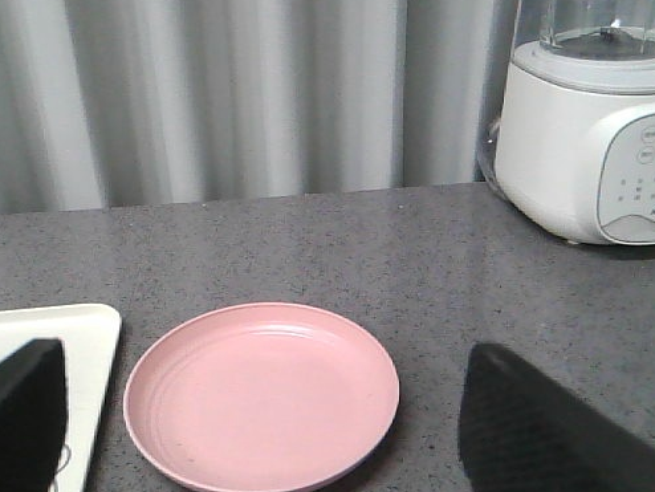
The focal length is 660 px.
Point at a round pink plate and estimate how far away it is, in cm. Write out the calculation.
Location: (257, 401)
Edge pixels: (123, 401), (397, 401)
Apparent size = 397 - 123 = 274 px
Real size ≈ 19.0 cm
Depth = focal length * real size / apparent size = 660 * 19.0 / 274 = 45.8 cm
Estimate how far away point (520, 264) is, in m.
0.648
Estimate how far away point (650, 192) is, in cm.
60.1
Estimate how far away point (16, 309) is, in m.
0.626
